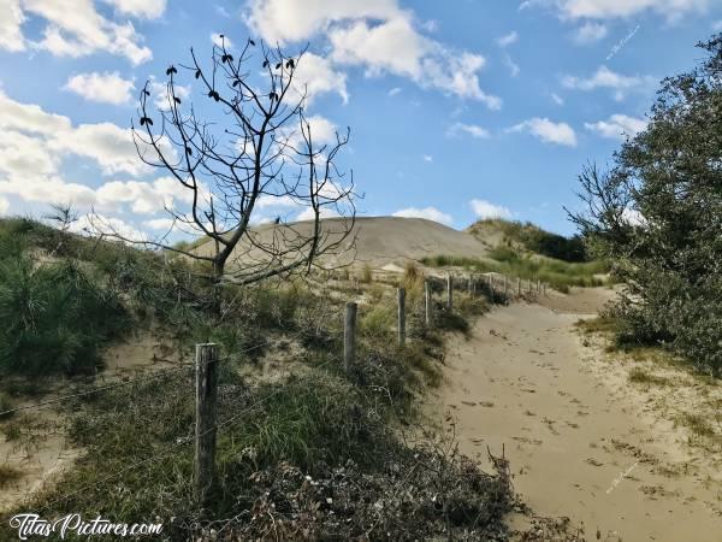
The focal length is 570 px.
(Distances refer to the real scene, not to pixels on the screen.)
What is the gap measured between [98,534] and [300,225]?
65.7ft

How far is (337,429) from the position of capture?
5.77 meters

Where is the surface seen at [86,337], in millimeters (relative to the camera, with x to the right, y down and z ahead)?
(-3536, 859, 7359)

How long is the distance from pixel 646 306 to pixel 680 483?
22.9 feet

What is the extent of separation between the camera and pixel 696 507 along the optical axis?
5773mm

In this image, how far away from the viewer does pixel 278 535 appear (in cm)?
399

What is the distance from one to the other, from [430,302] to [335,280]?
2969 mm

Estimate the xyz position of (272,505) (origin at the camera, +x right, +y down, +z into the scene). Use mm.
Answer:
(-642, 1698, 4152)

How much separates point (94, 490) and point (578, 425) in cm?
664

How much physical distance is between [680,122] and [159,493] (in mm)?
11507

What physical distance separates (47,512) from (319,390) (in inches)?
110

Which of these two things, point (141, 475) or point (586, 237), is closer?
point (141, 475)

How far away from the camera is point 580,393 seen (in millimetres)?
10305

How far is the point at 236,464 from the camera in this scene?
189 inches

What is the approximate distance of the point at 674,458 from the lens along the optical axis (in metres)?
7.11

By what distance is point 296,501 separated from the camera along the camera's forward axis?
4.34 metres

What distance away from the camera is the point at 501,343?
1423 cm

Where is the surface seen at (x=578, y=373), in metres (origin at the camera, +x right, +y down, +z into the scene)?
(4.49, 2.13, 11.83)

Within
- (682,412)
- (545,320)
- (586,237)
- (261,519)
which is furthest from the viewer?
(545,320)

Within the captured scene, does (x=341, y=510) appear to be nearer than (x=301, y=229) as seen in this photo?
Yes

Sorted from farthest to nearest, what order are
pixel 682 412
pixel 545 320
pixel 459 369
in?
pixel 545 320 > pixel 459 369 > pixel 682 412

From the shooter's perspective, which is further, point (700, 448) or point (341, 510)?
point (700, 448)

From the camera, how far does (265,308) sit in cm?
980
